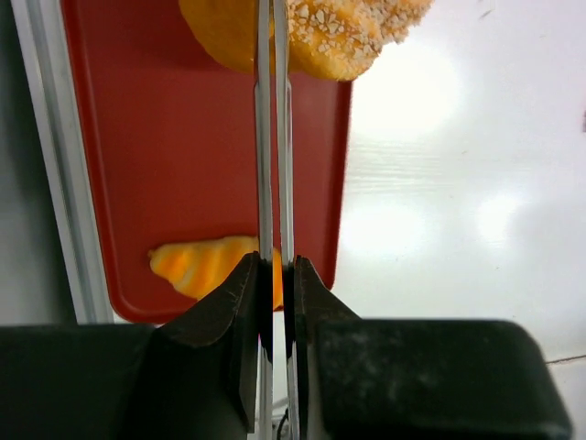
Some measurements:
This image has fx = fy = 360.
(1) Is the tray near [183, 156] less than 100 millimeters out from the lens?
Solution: no
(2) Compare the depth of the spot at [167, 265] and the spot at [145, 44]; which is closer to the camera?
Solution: spot at [145, 44]
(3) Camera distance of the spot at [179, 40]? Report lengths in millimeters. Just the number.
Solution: 276
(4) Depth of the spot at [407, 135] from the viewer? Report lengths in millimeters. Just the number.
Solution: 358
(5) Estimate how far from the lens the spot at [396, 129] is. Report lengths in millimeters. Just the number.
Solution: 352
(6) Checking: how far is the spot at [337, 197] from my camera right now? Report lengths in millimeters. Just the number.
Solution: 355
